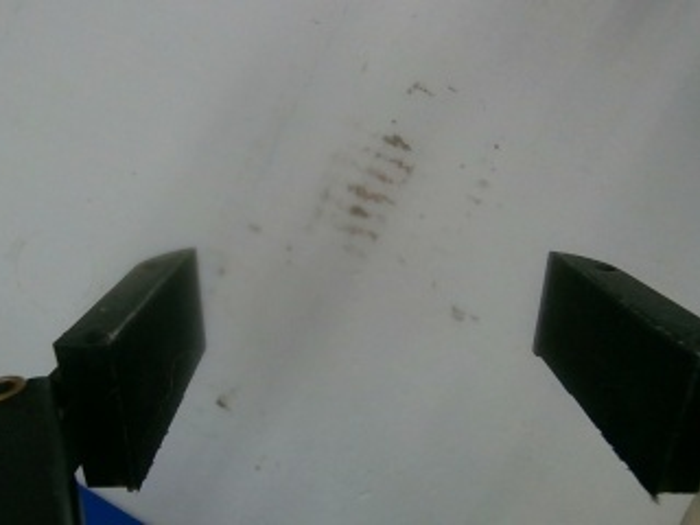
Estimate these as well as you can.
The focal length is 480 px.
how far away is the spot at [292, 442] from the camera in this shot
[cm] The spot at [292, 442] sits about 26.9 cm away.
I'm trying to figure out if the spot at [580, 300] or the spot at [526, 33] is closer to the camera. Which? The spot at [580, 300] is nearer the lens.
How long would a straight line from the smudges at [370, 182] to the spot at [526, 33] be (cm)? About 12.2 cm, straight-line.
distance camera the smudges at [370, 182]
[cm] It's 27.3 cm away.
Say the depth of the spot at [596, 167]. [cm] 27.3 cm.
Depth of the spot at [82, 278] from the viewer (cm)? That's 27.1 cm.
